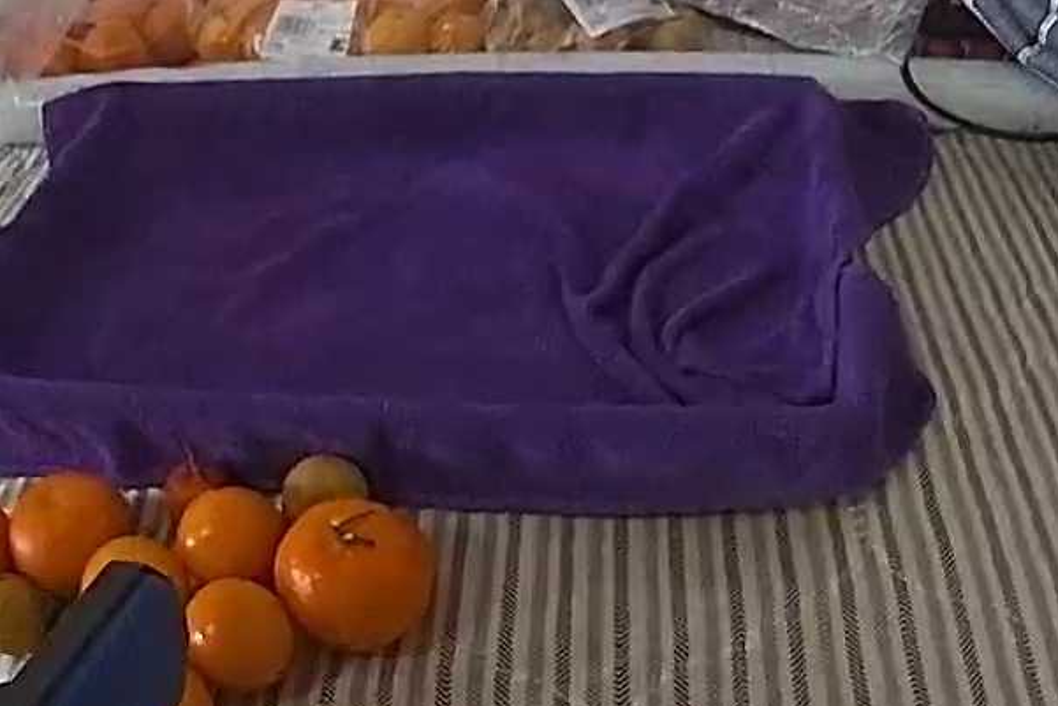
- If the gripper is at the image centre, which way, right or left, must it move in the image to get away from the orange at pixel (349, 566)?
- Right
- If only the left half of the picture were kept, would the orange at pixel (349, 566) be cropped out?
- No
